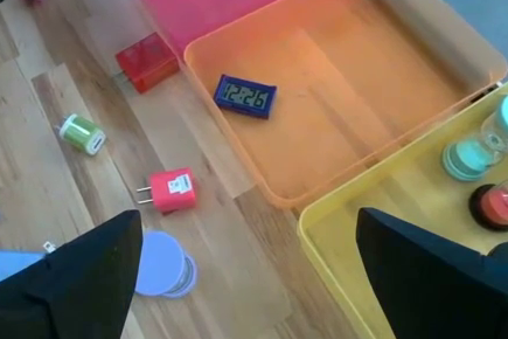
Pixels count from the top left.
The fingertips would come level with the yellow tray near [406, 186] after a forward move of 24.4 cm.
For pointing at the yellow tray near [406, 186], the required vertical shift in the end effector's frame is down.
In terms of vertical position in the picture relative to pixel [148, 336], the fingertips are further up.
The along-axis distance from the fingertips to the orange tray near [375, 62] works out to 34.2 cm.
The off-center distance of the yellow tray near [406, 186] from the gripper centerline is 17.4 cm right.
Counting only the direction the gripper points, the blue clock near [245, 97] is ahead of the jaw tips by 30.6 cm.
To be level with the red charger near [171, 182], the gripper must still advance 22.7 cm.
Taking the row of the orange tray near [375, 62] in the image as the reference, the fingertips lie below it.
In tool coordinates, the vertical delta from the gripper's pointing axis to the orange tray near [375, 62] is 0.7 cm up.
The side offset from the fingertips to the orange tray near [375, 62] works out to 16.4 cm right.
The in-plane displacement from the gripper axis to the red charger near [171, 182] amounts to 5.7 cm left and 9.1 cm down.
